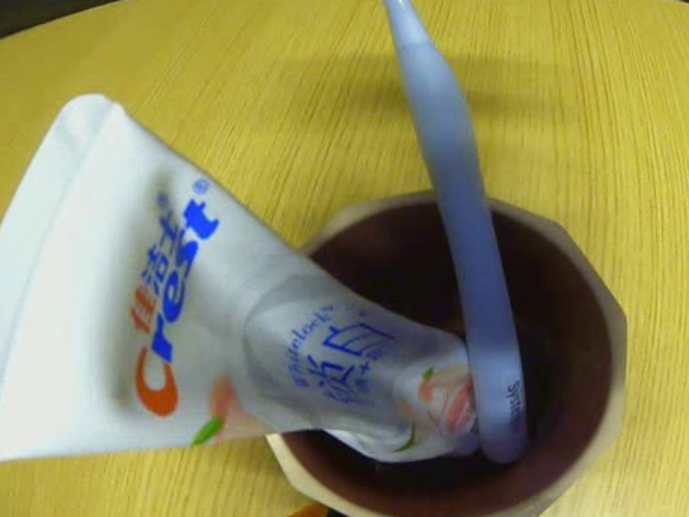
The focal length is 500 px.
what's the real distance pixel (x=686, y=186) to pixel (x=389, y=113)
roughly 14.6 centimeters
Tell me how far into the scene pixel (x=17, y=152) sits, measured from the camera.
roughly 29.3 centimeters
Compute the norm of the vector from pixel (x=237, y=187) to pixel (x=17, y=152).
roughly 21.2 centimeters
